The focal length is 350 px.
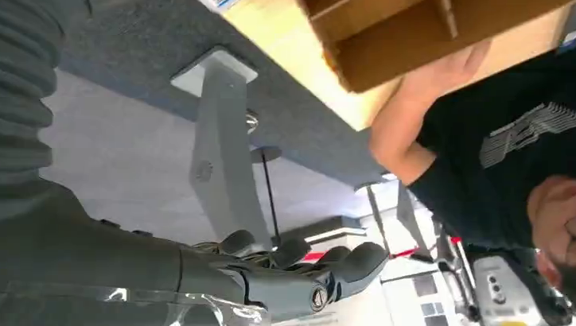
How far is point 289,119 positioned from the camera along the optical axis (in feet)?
7.274

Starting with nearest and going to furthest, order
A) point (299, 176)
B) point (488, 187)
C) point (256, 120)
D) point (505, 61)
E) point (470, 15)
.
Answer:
point (470, 15)
point (505, 61)
point (488, 187)
point (256, 120)
point (299, 176)

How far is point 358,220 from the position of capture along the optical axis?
223.95 inches

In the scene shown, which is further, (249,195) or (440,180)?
(249,195)

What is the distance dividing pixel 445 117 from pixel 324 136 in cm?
174.6

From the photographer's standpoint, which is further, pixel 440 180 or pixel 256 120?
pixel 256 120

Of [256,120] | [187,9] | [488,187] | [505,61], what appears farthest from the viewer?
[256,120]

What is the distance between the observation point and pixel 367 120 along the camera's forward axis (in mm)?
707

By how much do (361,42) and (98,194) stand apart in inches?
113.61

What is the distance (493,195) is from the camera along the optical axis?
716mm

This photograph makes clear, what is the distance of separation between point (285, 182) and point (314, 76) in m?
2.879

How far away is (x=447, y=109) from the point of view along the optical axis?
2.728 ft

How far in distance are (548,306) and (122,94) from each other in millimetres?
2154

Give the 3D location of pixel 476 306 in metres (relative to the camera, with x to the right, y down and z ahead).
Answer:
(0.975, 0.743, 1.755)

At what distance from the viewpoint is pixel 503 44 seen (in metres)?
0.540

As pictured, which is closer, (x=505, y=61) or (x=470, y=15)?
(x=470, y=15)

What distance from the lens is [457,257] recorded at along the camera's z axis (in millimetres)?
1909

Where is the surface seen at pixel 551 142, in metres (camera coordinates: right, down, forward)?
(0.504, -0.038, 0.664)

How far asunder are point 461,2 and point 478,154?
534 millimetres

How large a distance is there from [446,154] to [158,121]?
1.573 meters

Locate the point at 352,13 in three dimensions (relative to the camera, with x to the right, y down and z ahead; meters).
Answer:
(0.058, -0.135, 0.315)

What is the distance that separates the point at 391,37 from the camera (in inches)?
12.47

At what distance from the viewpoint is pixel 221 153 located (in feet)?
4.496
